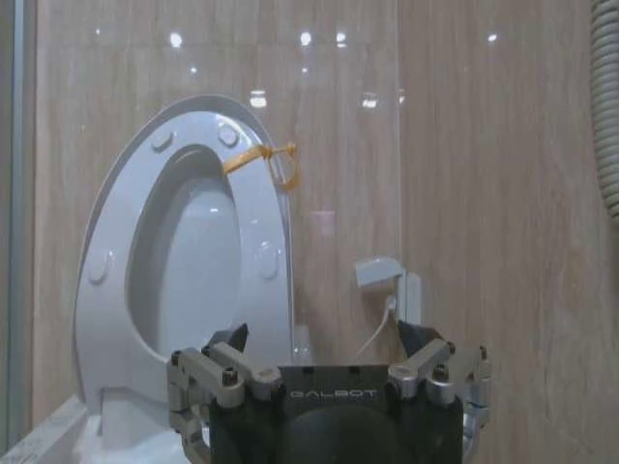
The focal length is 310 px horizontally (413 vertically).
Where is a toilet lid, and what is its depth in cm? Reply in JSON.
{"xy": [186, 248], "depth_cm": 60.7}
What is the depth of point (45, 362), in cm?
84.6
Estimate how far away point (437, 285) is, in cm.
63.3
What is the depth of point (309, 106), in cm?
89.4
